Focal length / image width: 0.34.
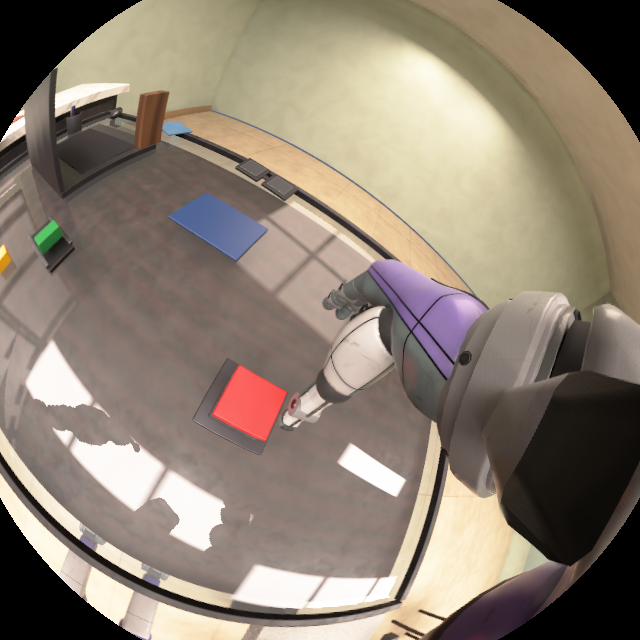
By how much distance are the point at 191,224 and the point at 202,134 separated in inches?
116.90

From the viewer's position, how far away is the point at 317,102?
2.110 m

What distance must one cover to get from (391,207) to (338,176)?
0.992m

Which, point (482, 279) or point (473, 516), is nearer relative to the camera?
point (473, 516)

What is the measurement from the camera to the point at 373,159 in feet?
8.607

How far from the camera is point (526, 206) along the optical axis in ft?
6.717

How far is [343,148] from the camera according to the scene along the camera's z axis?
2622 millimetres

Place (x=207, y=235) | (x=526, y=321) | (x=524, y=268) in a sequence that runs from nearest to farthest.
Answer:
(x=526, y=321), (x=207, y=235), (x=524, y=268)

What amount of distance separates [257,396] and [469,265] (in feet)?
14.132

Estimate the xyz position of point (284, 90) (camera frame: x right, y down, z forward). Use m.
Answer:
(-0.539, -3.484, 2.012)

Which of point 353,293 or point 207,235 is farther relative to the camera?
point 207,235

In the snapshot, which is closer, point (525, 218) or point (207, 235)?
point (207, 235)

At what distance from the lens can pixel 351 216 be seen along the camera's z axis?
7.677 ft

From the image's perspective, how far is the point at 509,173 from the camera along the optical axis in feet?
6.097

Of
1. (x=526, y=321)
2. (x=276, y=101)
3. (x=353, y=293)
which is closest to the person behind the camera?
(x=526, y=321)

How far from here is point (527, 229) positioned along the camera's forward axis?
2.287 m

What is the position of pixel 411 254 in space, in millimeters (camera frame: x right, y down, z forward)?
(1225, -877, 2695)

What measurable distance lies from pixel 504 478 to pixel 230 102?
15.190 ft

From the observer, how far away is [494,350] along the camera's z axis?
0.037 m

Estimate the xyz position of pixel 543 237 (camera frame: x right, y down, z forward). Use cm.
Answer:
(384.1, -141.8, 219.2)

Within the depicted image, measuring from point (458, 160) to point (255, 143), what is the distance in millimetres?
2866

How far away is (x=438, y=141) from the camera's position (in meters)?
2.048

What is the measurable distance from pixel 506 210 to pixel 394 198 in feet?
6.267
